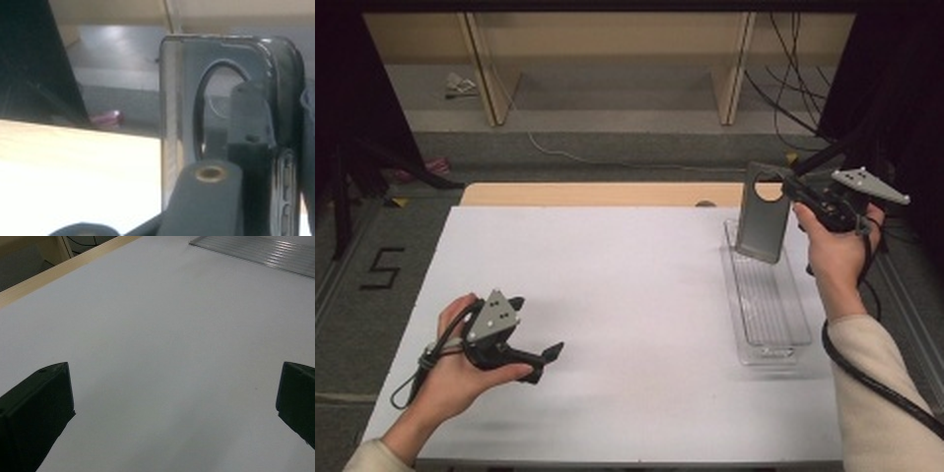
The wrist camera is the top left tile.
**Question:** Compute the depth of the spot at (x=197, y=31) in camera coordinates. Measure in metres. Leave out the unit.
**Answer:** 1.734

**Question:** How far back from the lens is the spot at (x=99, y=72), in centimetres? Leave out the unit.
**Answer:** 230.2

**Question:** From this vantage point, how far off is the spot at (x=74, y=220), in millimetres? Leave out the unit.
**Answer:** 400

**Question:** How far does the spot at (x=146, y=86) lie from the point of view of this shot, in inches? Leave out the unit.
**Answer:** 79.4

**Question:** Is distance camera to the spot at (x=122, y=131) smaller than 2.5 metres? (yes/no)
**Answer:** yes

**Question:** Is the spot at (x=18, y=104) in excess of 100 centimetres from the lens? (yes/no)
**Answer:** yes

